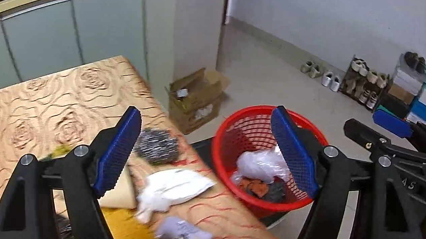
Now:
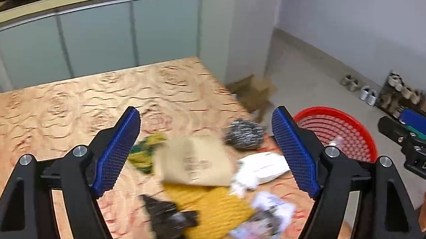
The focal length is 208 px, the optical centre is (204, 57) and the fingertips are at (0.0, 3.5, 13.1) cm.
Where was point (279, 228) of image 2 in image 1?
out of view
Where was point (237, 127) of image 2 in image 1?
[143, 138]
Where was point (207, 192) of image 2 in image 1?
[109, 214]
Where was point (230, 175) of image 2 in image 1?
[136, 194]
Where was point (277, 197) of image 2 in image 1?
[188, 224]
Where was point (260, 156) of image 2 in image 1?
[170, 173]
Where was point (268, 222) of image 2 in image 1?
out of view
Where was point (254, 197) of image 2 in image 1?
[162, 222]
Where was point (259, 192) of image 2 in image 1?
[168, 217]
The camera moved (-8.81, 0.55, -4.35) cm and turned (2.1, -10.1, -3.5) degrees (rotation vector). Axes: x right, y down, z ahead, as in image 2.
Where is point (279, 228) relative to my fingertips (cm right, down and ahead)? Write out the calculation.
Match in image 1: out of view, so can't triangulate
Depth by eye ≈ 16.3 cm
Right of the camera ≈ 8.4 cm
Down from the camera ≈ 19.4 cm
Offset = (right, down, depth) − fingertips = (8.4, 19.4, 16.3) − (0.0, 3.5, 13.1) = (8.4, 15.9, 3.2) cm
If I closed now, would that point be between the fingertips? no
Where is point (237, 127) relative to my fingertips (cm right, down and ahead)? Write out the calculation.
Match in image 1: (143, 138)
Lens distortion: too large to triangulate
Depth by eye ≈ 29.0 cm
Right of the camera ≈ 4.8 cm
Down from the camera ≈ 10.3 cm
Offset = (right, down, depth) − fingertips = (4.8, 10.3, 29.0) − (0.0, 3.5, 13.1) = (4.8, 6.8, 15.9) cm
If I closed now, would that point be between the fingertips? no
